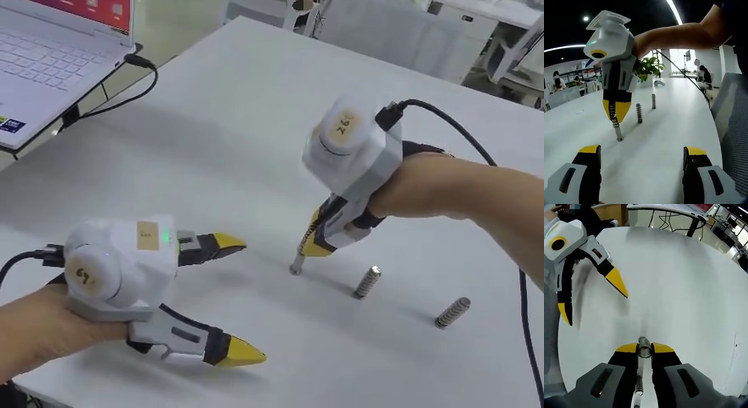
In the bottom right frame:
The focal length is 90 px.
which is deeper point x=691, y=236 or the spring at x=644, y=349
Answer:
Probably point x=691, y=236.
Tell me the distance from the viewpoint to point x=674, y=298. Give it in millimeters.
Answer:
It's about 198 mm away.
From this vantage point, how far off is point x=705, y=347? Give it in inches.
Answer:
6.7 in, roughly.
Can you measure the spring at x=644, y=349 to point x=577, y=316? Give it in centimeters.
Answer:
About 17.4 cm, straight-line.
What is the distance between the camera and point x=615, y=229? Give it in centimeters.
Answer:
Depth: 27.2 cm.
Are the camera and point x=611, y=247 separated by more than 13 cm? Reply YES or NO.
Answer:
YES.
